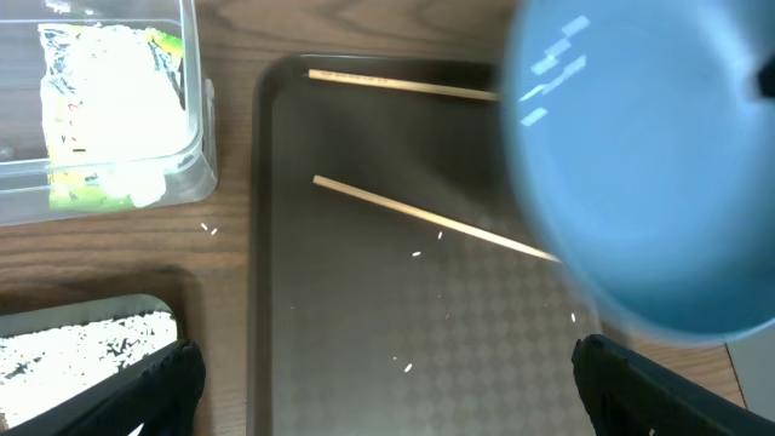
How far does the large blue bowl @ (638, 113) sit to either side of the jaws? Right: 14.1 centimeters
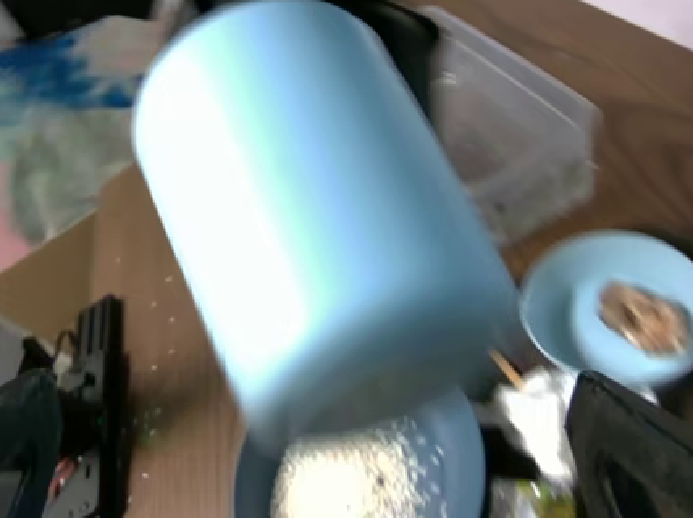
How far does the large blue bowl @ (601, 259) sit to either side of the jaws? Right: 21.5 centimeters
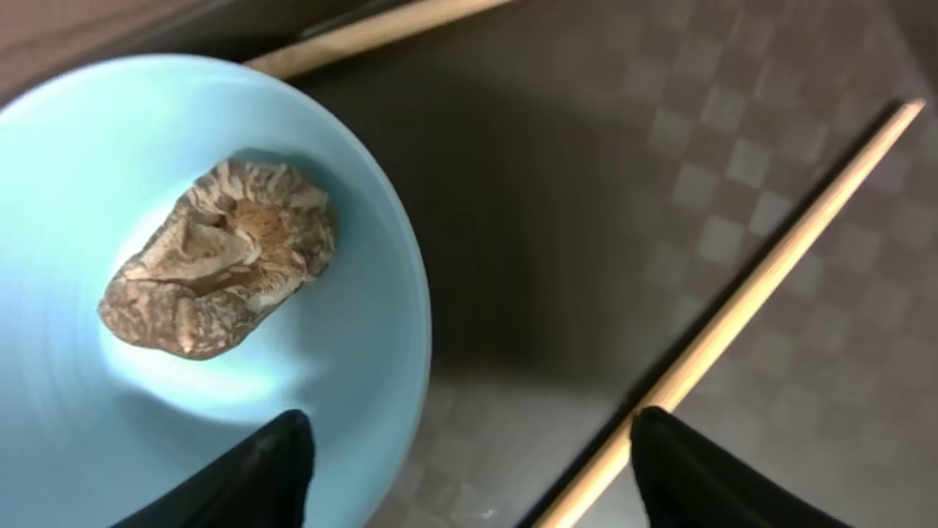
How far does the large blue bowl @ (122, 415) sit to either side of the jaws? Left: 9.8 centimeters
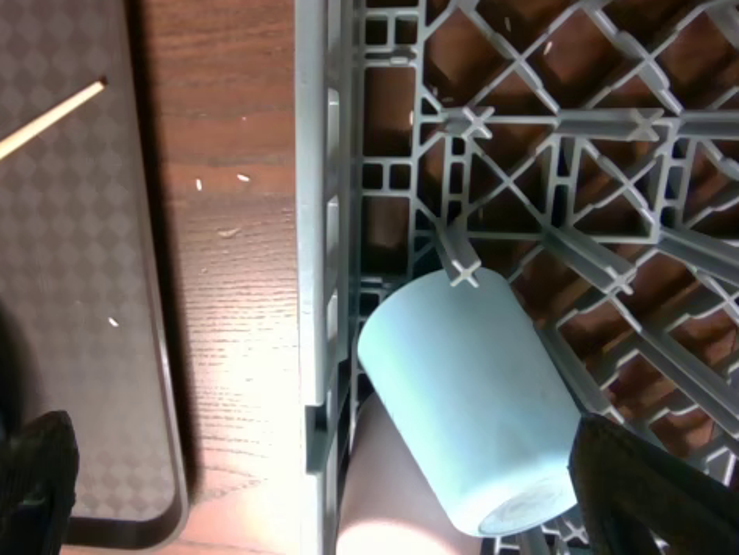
How far does the brown tray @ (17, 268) sit to either side of the jaws? Left: 19.2 centimeters
